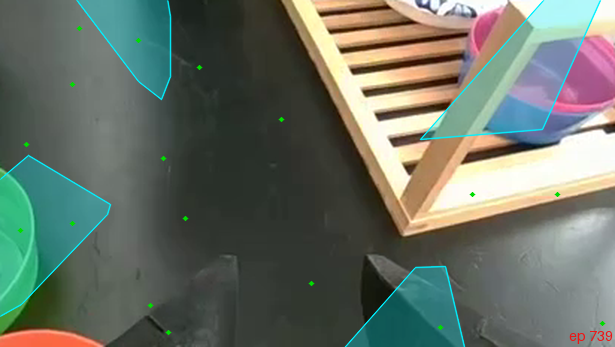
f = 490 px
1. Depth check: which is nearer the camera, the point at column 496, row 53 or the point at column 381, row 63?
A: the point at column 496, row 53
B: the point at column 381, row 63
A
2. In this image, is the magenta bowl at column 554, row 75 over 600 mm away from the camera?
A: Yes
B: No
B
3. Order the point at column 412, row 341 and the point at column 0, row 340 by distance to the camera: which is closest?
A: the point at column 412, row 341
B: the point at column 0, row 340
A
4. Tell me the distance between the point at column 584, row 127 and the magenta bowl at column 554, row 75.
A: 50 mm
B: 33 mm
A
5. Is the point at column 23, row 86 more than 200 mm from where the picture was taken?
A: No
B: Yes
B
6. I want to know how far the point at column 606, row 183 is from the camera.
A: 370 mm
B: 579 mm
A
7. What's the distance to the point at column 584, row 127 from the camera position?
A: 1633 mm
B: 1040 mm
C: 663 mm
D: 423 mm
D
